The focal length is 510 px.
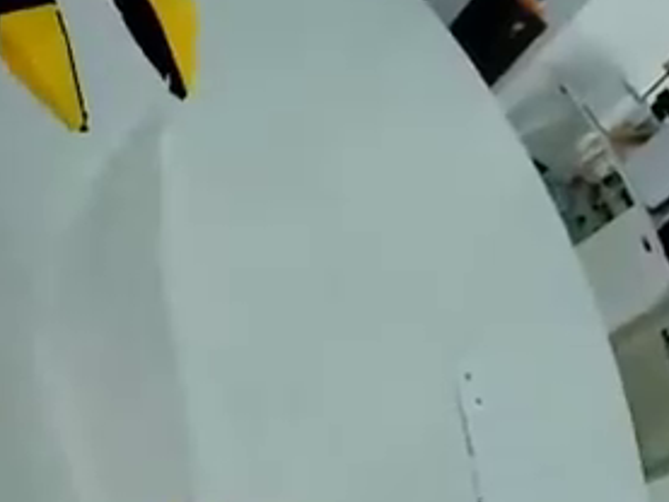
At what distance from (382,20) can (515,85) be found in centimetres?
177.5

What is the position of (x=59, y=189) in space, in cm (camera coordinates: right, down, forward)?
(-24.8, -5.9, 41.4)

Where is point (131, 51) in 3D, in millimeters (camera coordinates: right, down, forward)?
(-244, -259, 576)

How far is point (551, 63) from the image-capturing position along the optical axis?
8.362 ft

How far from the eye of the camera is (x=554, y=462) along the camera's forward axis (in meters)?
0.672

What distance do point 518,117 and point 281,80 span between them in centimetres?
243.7

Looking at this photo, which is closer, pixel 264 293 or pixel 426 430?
pixel 264 293

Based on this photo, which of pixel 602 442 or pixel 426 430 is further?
pixel 602 442

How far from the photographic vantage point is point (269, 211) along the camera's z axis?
1.846 feet

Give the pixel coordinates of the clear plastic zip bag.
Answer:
[481, 471]

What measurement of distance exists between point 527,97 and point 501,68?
24.4cm

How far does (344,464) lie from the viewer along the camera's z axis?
1.482 feet

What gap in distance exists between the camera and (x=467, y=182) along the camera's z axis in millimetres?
913

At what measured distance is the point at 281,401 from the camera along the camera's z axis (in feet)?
1.460

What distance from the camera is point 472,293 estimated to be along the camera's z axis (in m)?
0.731

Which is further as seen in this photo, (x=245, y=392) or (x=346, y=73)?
(x=346, y=73)

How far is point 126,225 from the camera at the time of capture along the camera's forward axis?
441mm

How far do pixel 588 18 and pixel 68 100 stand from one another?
9.578 feet
